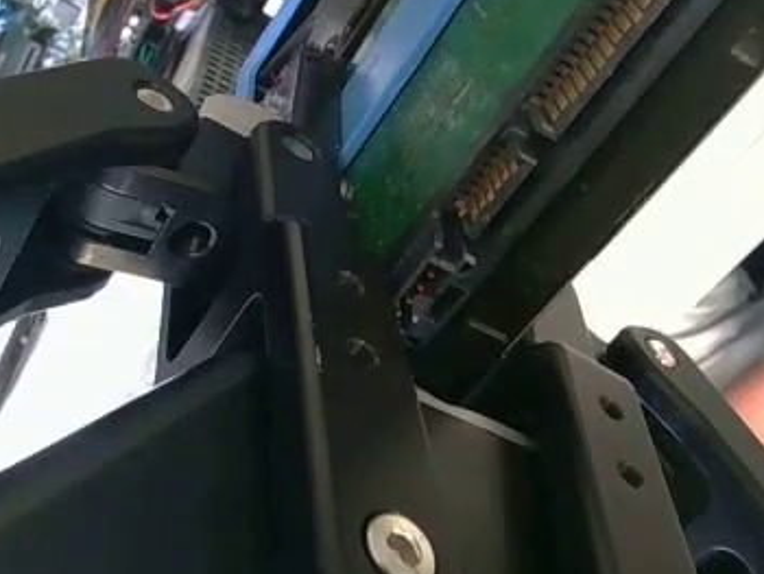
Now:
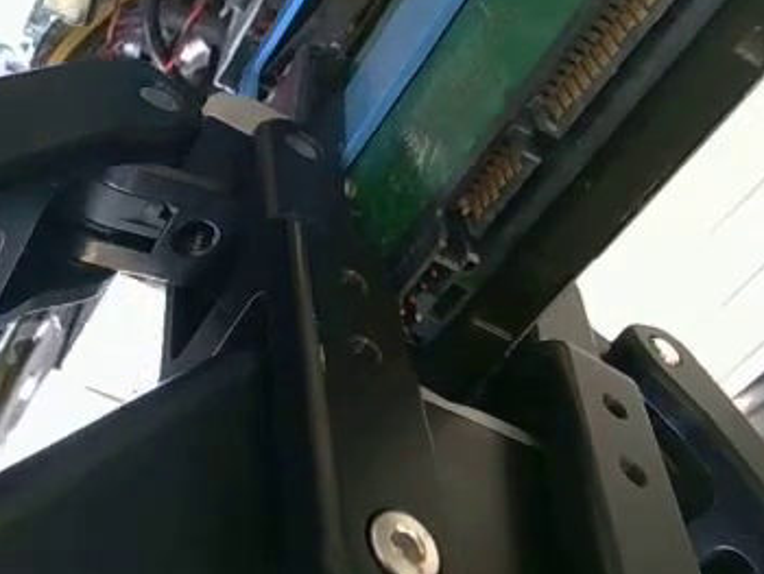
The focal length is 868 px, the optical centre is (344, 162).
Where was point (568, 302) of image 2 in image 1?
on the gripper
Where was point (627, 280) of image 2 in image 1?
hidden
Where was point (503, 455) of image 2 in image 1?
on the gripper
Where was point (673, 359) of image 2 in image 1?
on the gripper
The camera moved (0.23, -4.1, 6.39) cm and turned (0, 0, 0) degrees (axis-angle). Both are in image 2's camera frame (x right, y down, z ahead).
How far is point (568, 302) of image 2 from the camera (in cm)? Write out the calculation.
Same point in image 1: it moves with the camera, so can't triangulate
Estimated depth ≈ 12.2 cm
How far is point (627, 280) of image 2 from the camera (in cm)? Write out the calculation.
Same point in image 1: hidden, so can't triangulate
Estimated depth ≈ 44.1 cm
